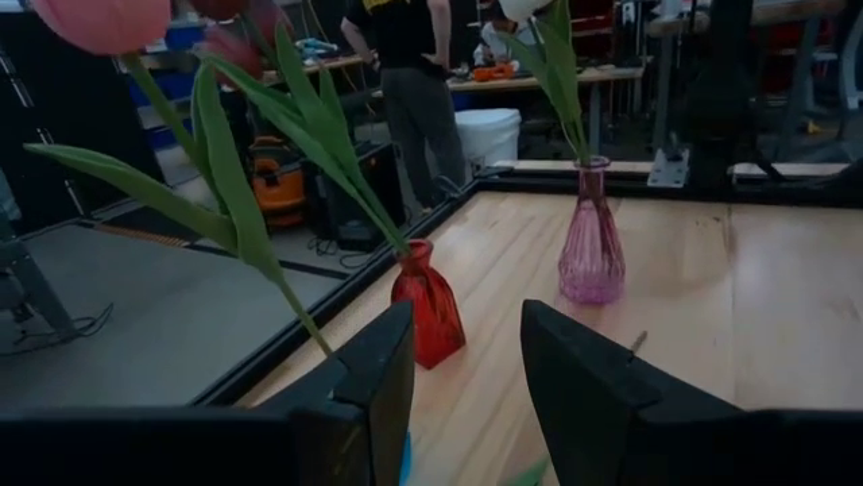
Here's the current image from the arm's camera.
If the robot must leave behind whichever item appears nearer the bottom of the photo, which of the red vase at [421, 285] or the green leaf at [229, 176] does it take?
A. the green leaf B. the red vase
A
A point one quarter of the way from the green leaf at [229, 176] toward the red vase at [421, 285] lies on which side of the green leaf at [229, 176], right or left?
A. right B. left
A
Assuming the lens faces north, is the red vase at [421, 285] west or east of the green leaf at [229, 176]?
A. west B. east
B
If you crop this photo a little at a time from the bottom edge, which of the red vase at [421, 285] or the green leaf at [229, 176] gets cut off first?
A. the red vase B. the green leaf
A
